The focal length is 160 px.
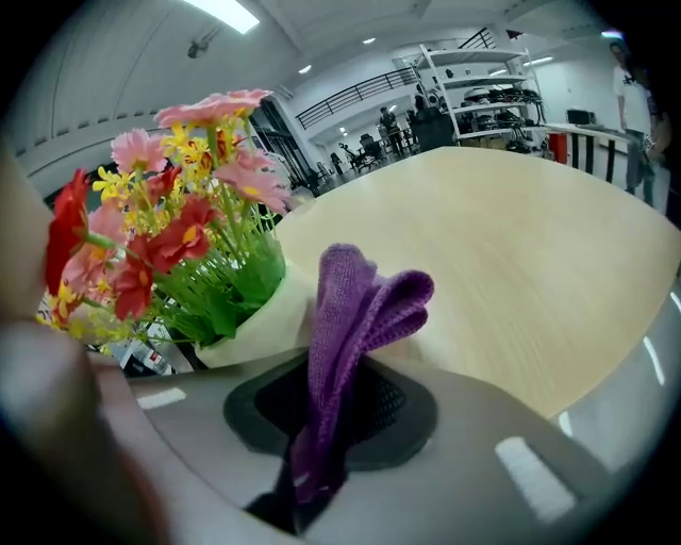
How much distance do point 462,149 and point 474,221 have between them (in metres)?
0.654

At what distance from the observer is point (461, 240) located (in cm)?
18.5

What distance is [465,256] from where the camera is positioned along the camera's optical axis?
0.537 feet

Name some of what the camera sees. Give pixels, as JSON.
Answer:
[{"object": "pot", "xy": [260, 319]}, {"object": "folded purple cloth", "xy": [347, 342]}]

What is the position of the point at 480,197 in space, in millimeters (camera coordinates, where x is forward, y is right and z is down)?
(227, 267, -135)

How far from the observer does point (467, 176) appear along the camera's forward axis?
0.311 metres

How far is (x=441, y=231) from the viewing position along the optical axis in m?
0.219

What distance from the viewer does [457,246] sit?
18.2cm

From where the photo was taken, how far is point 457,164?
0.402 meters

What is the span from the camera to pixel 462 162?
15.64 inches

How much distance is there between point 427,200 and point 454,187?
0.083 m

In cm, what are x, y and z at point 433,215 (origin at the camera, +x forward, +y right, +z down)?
(25.9, 17.4, -9.9)

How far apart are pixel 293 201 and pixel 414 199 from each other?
1.866 feet

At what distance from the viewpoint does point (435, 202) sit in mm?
287
